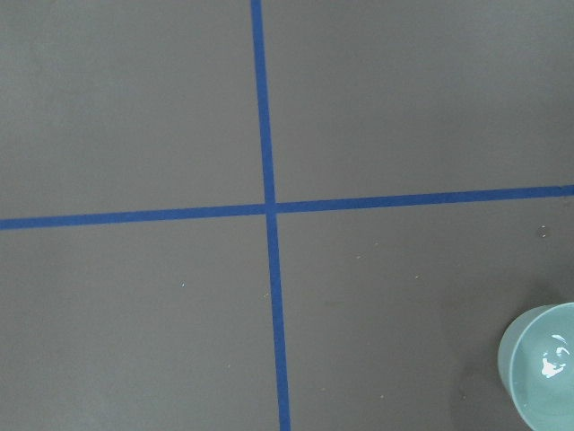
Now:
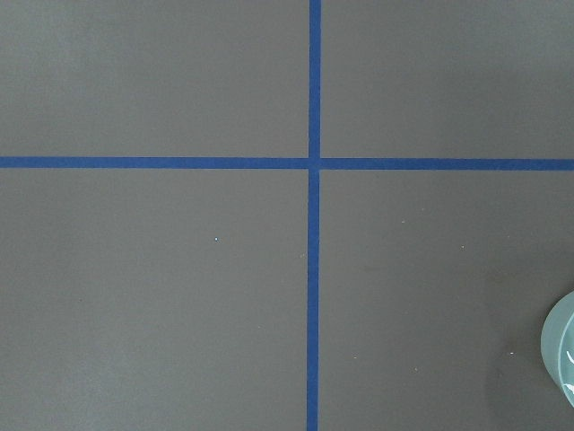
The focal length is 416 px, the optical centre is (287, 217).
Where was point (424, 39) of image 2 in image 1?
[364, 86]
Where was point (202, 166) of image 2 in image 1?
[166, 218]
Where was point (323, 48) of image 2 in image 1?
[271, 100]
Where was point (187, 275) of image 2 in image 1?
[158, 322]
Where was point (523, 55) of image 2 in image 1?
[457, 94]
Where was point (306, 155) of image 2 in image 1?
[262, 201]
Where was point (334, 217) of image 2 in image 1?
[293, 258]
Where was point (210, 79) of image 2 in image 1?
[168, 137]
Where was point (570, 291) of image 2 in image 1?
[522, 311]
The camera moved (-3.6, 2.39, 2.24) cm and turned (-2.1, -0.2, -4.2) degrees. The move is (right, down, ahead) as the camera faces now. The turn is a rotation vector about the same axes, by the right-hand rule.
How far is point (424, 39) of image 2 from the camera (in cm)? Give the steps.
In image 1: (364, 86)
Lens distortion: small
Corrected for the turn = (364, 86) rotated by (2.1, 0.2, 4.2) degrees = (377, 75)
Parallax in x = 377 - 424 = -47 px
Pixels from centre = 377 - 287 = 90 px
Depth = (focal length * move right - pixels from centre * move ahead) / parallax = (416 * (-3.6) - 90 * 2.24) / (-47) = (-1497.6 - 201.6) / (-47) = -1699.2 / (-47) = 36.2 cm
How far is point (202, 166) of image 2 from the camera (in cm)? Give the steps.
In image 1: (166, 218)
Lens distortion: small
Corrected for the turn = (166, 218) rotated by (2.1, 0.2, 4.2) degrees = (168, 194)
Parallax in x = 168 - 202 = -34 px
Pixels from centre = 168 - 287 = -119 px
Depth = (focal length * move right - pixels from centre * move ahead) / parallax = (416 * (-3.6) - (-119) * 2.24) / (-34) = (-1497.6 - (-266.56)) / (-34) = -1231.04 / (-34) = 36.2 cm
